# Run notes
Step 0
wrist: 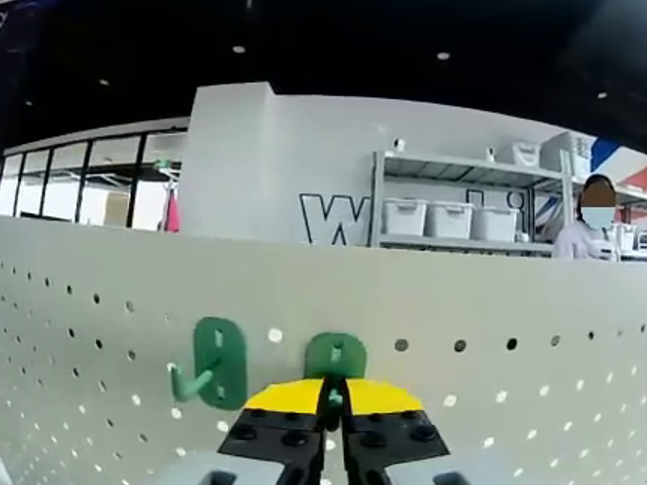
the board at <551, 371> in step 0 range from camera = 114 mm
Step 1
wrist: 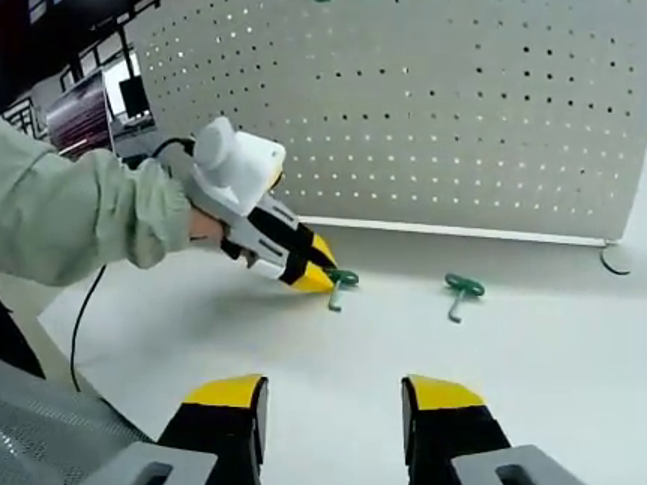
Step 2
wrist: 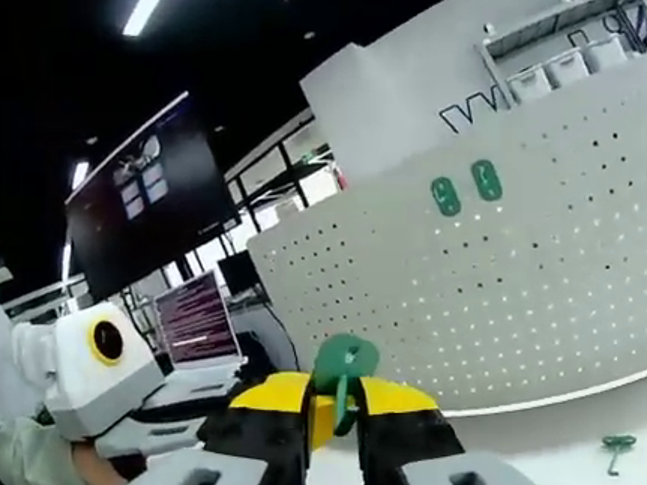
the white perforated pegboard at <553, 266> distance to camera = 278 mm
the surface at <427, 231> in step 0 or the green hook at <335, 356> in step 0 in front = The green hook at <335, 356> in step 0
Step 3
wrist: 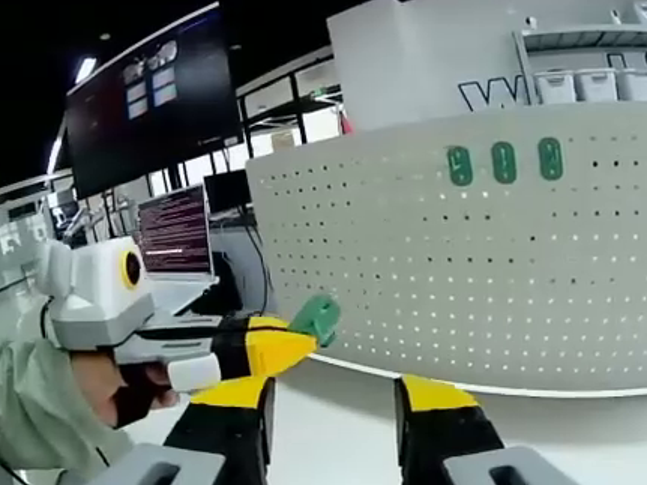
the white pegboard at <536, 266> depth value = 297 mm
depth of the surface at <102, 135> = 677 mm
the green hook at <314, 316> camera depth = 206 mm
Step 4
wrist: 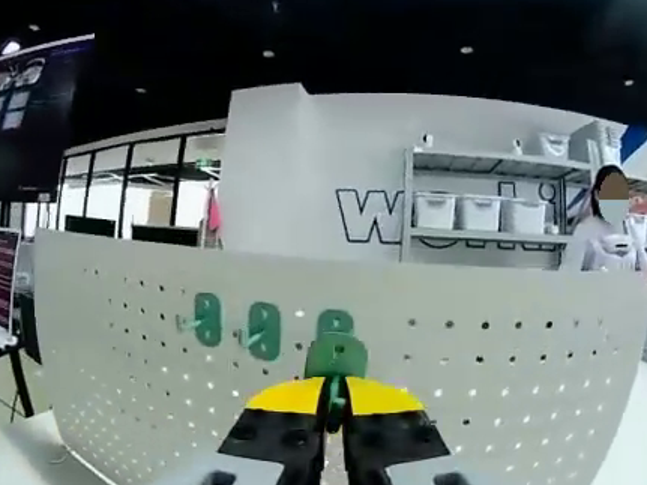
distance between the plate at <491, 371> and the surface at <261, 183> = 2697 mm
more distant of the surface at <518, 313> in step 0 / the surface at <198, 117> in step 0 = The surface at <198, 117> in step 0
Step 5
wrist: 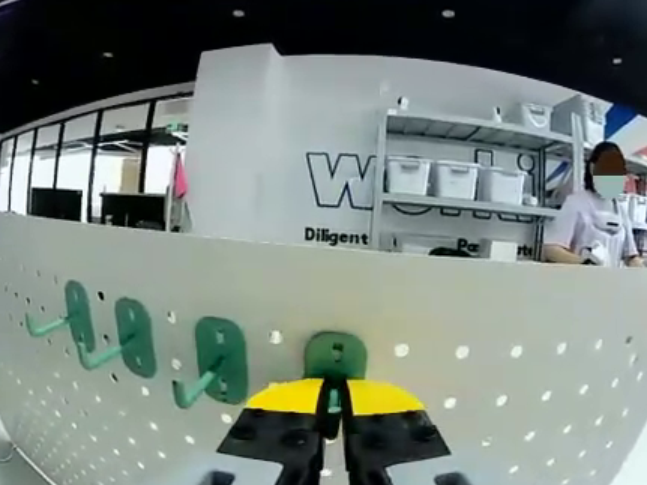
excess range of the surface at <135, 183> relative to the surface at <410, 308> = 3253 mm
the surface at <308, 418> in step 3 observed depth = 416 mm
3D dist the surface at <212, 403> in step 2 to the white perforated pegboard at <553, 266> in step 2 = 338 mm
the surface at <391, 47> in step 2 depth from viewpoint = 2543 mm
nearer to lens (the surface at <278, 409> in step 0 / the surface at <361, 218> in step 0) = The surface at <278, 409> in step 0
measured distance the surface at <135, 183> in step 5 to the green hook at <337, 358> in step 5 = 4058 mm
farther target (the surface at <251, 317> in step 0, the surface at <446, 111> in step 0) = The surface at <446, 111> in step 0
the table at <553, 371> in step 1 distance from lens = 203 mm
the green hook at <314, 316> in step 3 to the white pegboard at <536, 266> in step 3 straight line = 261 mm
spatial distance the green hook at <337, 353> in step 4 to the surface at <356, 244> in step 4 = 2606 mm
